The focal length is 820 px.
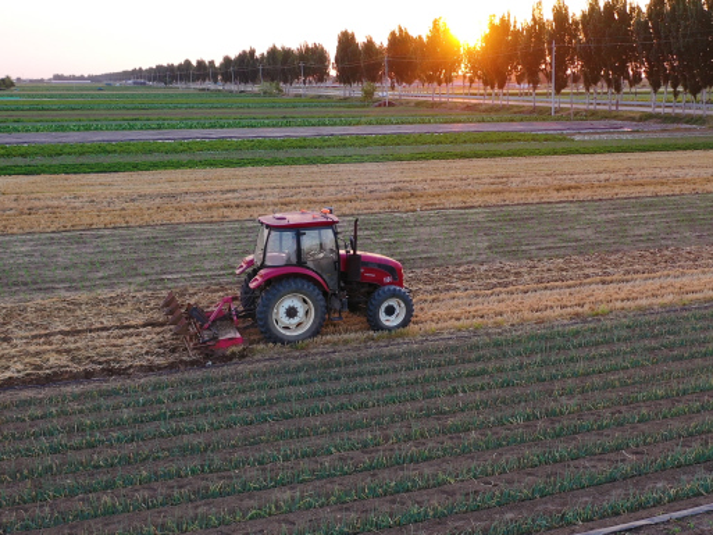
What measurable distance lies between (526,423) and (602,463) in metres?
1.27

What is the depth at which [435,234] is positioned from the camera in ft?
74.8

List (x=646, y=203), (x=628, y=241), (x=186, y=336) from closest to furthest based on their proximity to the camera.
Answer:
(x=186, y=336) → (x=628, y=241) → (x=646, y=203)

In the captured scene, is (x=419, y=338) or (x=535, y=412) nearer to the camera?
(x=535, y=412)

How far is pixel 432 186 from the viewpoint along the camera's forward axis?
31.1m

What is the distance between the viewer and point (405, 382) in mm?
11540

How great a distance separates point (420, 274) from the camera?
18611 millimetres

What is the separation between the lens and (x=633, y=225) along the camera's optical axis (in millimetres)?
23684

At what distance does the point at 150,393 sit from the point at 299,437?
8.73ft

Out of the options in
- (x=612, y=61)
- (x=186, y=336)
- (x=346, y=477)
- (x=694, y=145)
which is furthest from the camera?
(x=612, y=61)

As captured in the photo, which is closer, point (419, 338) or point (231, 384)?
point (231, 384)

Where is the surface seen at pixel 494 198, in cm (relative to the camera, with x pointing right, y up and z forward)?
(478, 242, 2846)

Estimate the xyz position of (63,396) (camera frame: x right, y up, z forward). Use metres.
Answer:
(-4.06, -1.79, 11.26)

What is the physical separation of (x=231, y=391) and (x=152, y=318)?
14.4ft

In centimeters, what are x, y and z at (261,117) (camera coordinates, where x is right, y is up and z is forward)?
(-912, 1449, 7878)

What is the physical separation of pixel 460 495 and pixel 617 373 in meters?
4.43

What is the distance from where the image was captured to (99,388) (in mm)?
11624

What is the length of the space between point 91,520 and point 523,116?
248 feet

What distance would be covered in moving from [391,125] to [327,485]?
59.2m

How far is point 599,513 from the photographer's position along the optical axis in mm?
7968

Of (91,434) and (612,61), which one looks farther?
(612,61)

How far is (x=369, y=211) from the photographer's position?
26.1 m

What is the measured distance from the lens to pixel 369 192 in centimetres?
2987
